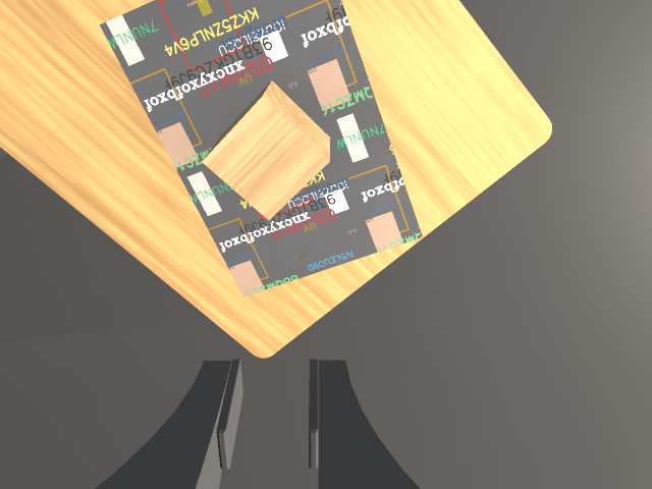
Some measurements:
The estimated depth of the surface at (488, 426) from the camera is 0.435 m.
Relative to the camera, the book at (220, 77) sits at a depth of 0.309 m.
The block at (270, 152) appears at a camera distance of 0.279 m.
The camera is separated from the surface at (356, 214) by 0.345 m.
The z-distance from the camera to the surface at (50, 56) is 0.314 m.
